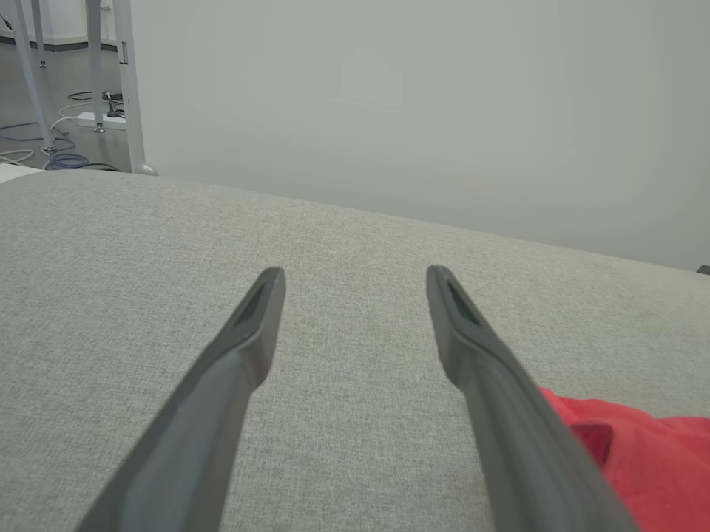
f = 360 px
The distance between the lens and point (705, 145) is 59.5 cm.
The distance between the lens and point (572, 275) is 41.0 cm.
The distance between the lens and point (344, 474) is 18.9 cm.
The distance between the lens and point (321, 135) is 62.2 cm.
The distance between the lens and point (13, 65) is 182.1 cm.
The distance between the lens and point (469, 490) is 19.5 cm.
